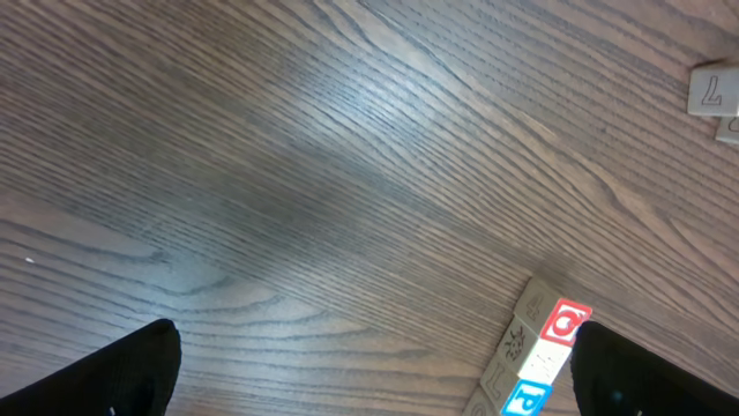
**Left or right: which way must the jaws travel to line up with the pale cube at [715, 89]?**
right

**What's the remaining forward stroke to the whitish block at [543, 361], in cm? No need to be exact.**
approximately 11 centimeters

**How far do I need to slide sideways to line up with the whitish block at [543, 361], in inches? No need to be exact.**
right by 4 inches

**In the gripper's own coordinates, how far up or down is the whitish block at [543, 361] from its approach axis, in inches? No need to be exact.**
down by 5 inches

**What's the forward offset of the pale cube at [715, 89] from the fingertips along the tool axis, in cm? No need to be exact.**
approximately 17 centimeters

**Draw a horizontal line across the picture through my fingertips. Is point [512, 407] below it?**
yes

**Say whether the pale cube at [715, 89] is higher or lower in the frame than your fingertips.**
higher

